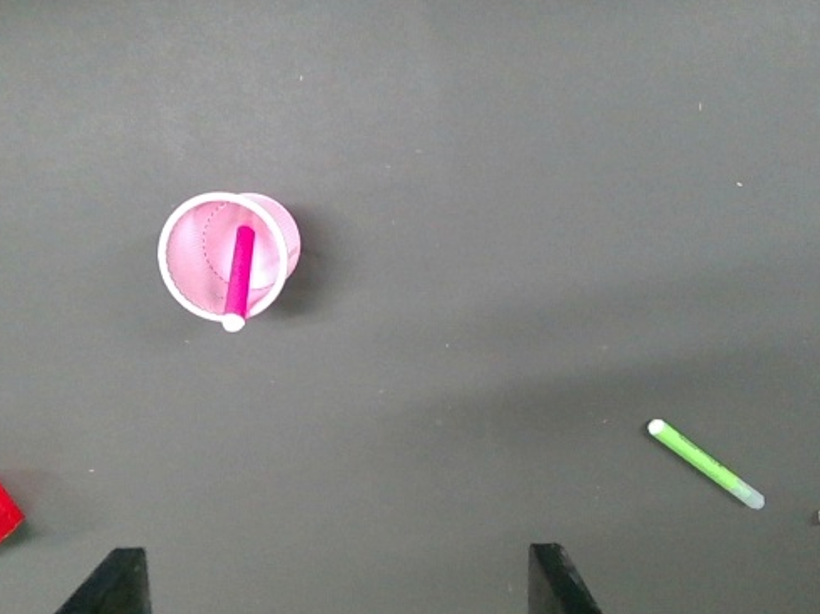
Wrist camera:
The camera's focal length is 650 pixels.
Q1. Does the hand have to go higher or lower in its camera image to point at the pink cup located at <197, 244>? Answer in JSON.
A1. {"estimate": "up"}

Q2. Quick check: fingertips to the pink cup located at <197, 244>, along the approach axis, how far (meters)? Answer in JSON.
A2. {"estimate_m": 0.362}

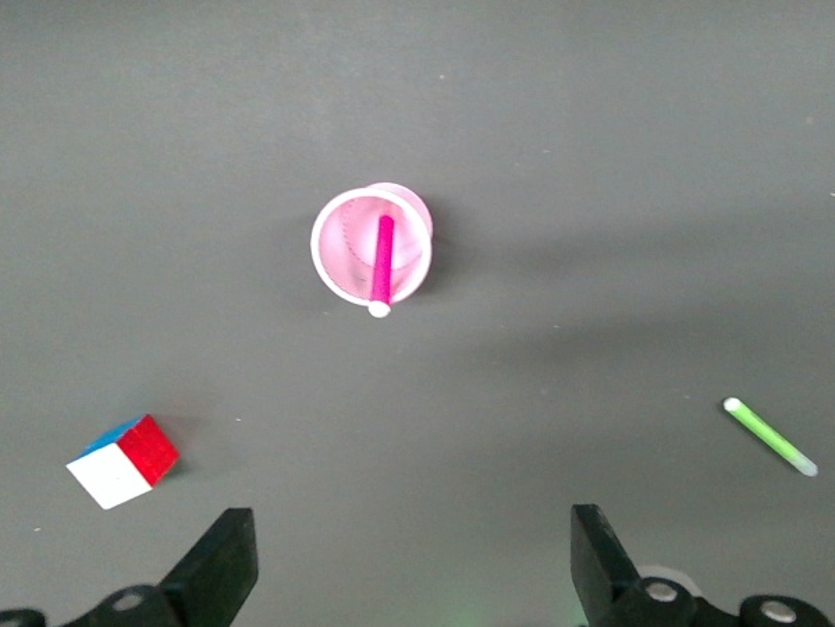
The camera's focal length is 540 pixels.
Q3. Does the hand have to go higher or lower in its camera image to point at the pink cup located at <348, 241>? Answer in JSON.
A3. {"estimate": "up"}

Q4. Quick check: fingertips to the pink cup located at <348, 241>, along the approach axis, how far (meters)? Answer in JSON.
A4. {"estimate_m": 0.345}

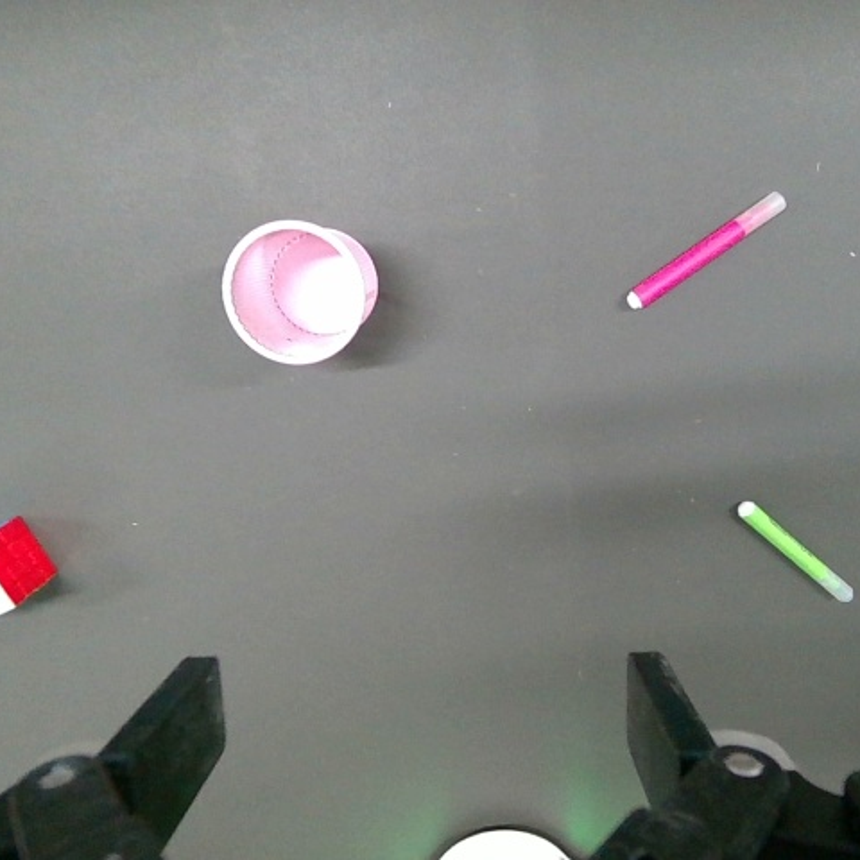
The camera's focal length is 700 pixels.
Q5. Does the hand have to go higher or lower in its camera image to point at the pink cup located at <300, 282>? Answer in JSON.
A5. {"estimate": "up"}

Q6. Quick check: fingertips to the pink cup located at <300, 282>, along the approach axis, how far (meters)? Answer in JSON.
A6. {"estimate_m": 0.376}

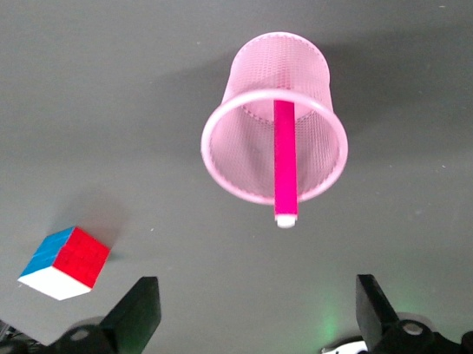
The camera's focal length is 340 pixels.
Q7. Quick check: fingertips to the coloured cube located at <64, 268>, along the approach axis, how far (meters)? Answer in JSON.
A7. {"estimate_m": 0.222}

